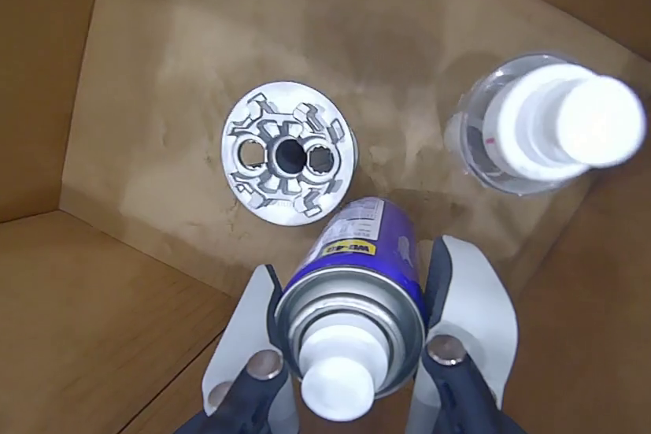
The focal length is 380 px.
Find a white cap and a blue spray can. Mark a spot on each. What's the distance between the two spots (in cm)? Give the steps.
White cap: at (344, 350), depth ≈ 8.7 cm
Blue spray can: at (351, 319), depth ≈ 9.2 cm
Gap across the image ≈ 0.6 cm
Depth gap = 9.2 − 8.7 = 0.5 cm
Total distance = √(gap across the image² + depth gap²) = √(0.6² + 0.5²) = 0.8 cm
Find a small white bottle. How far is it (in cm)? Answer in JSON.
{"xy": [578, 128], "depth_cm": 6.5}
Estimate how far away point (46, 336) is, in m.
0.165
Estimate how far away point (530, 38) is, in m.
0.181
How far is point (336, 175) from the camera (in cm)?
16.9
